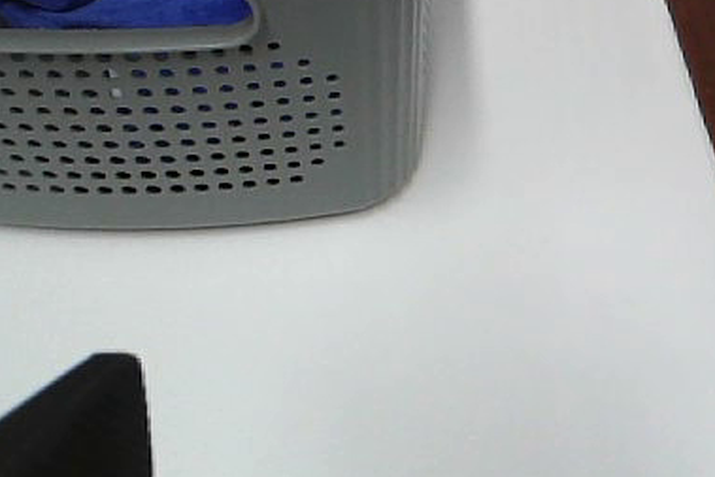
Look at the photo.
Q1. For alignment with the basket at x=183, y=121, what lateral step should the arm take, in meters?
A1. left: 0.108 meters

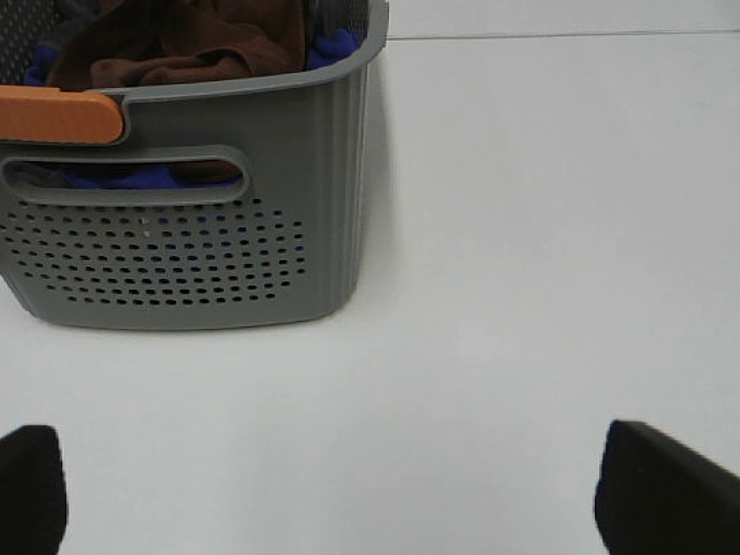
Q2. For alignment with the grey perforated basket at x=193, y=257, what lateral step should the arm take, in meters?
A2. left: 0.078 meters

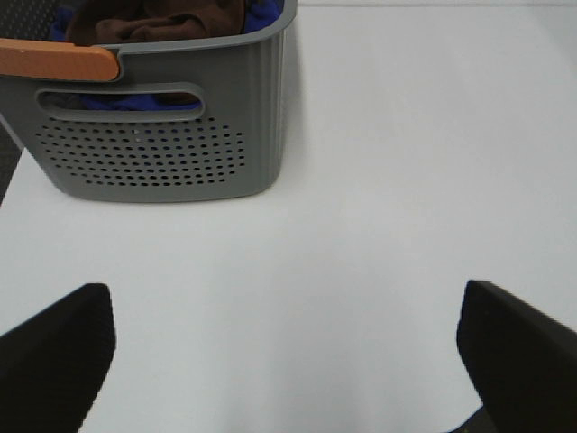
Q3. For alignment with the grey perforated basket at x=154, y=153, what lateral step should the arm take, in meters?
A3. left: 0.110 meters

